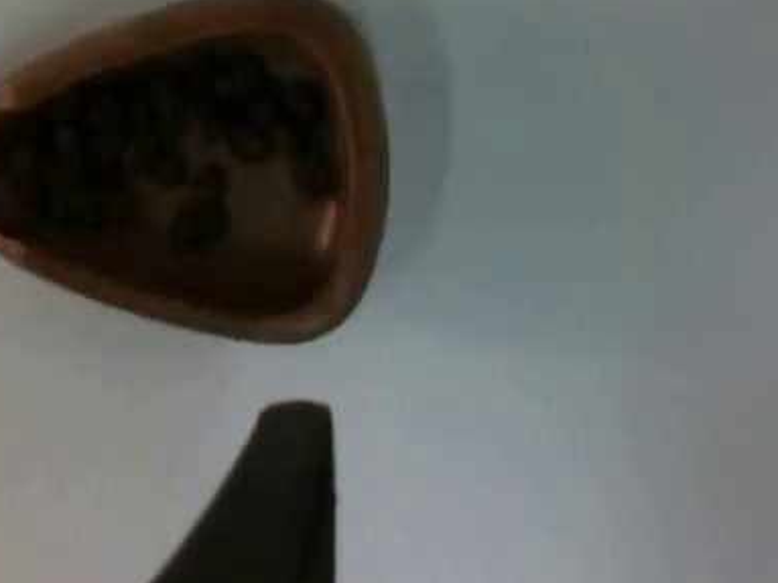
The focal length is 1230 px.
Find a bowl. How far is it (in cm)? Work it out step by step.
Location: (183, 165)
Endpoints: (166, 7), (166, 321)
Size in the image = 321 - 7 = 314 px
True size ~ 7.0 cm
Distance = focal length * true size / size in the image = 1230 * 7.0 / 314 = 27.4 cm
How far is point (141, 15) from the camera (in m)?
0.28
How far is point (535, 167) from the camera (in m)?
0.28
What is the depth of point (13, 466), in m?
0.29
